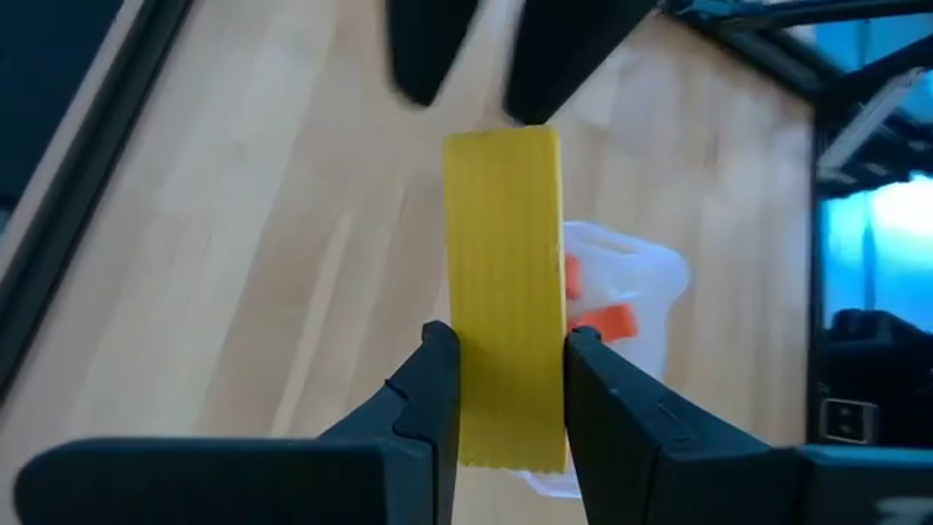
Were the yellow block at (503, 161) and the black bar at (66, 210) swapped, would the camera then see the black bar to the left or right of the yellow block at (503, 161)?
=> right
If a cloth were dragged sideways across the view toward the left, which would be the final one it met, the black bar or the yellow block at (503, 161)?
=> the black bar
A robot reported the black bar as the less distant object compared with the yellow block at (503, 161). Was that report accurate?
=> no
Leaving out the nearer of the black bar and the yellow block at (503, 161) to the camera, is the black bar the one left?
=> yes
